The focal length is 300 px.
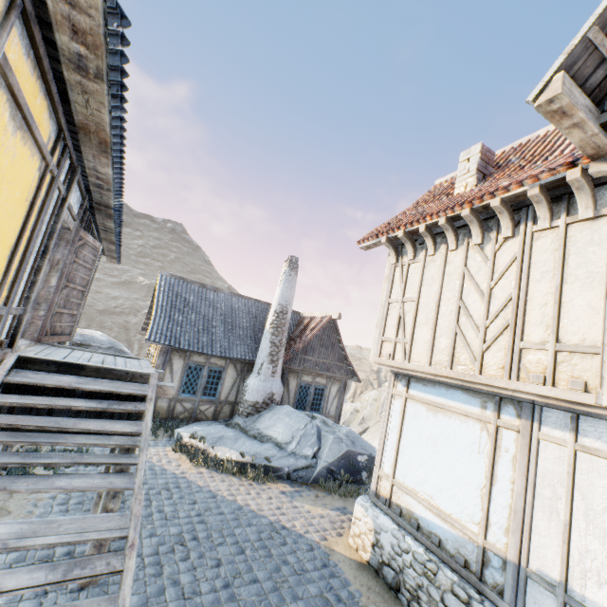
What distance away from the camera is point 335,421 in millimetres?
15469

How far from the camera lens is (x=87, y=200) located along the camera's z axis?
236 inches

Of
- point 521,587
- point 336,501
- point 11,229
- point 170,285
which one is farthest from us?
point 170,285

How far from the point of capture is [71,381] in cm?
405

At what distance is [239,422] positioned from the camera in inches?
483

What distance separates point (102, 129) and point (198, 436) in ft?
31.9

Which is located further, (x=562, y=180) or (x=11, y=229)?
(x=562, y=180)

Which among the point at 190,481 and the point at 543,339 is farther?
the point at 190,481

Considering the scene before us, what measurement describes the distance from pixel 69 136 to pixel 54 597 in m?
6.08

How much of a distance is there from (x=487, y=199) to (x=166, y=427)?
39.0 feet

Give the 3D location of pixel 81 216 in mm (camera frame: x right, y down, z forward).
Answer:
(-4234, -1652, 5777)

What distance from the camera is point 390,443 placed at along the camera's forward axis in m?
6.78

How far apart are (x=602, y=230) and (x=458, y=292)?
2045 mm

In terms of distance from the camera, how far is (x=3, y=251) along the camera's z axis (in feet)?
10.2

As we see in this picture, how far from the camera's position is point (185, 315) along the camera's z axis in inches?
517

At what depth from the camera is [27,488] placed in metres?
2.96

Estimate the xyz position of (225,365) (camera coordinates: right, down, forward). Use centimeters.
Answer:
(-343, 272, 1331)

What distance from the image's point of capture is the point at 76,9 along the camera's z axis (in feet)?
6.83

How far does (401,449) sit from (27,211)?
7.30 meters

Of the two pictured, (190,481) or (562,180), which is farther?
(190,481)

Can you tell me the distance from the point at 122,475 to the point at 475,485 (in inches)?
206

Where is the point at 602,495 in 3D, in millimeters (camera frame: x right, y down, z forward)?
(3649, 2342, 3701)

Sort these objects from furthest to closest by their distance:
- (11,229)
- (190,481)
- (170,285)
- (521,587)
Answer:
(170,285) > (190,481) > (521,587) > (11,229)
